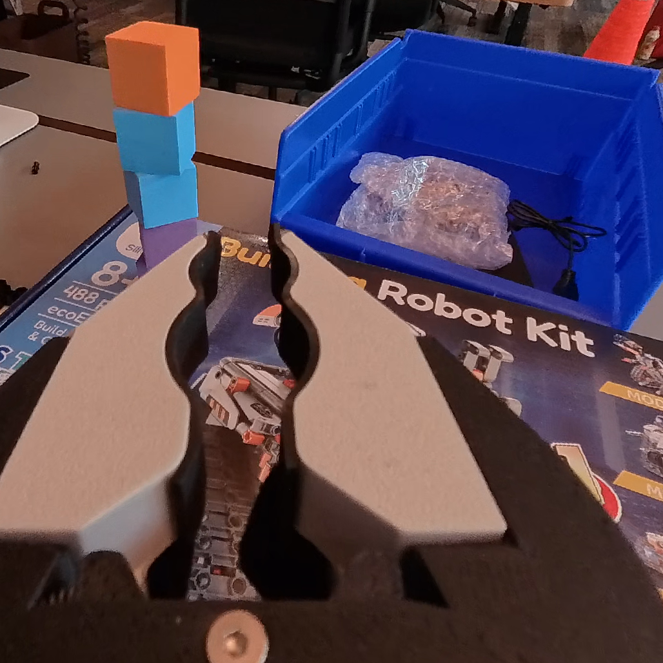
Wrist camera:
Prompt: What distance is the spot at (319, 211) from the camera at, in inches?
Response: It's about 15.7 inches away.

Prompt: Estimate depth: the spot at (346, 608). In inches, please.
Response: That's 2.2 inches.

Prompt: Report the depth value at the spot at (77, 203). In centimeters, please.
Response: 39.6 centimeters from the camera.

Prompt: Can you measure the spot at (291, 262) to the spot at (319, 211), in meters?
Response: roughly 0.292 meters

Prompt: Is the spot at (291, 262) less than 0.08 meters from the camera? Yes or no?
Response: No.

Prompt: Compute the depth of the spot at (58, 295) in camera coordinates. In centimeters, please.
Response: The camera is 24.4 centimeters from the spot at (58, 295).

